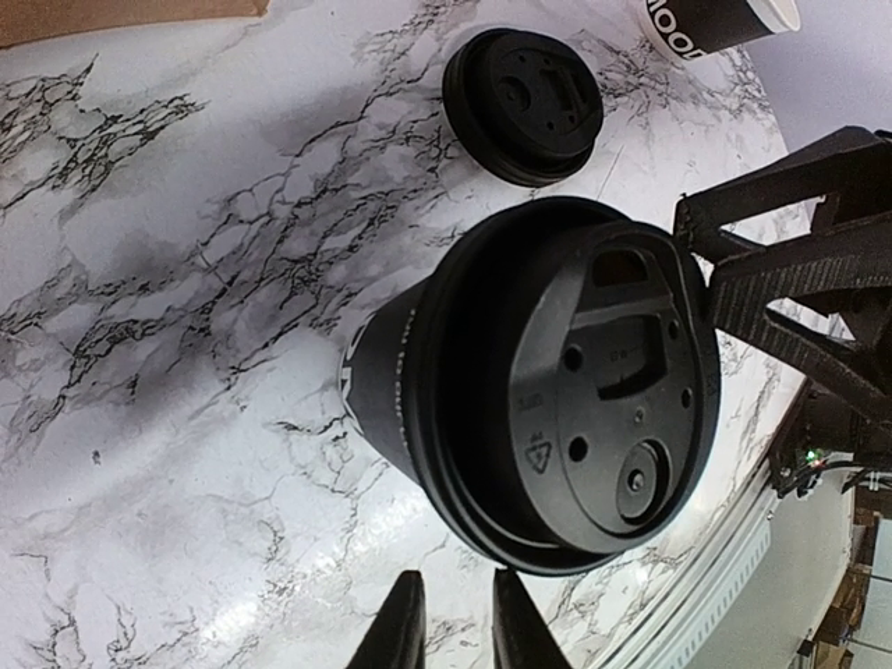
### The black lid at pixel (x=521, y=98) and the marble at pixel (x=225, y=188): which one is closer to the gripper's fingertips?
the marble

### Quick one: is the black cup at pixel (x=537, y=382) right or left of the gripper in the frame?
right

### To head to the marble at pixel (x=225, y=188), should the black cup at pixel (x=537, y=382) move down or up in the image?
up

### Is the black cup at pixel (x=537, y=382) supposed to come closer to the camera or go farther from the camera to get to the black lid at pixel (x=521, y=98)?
farther

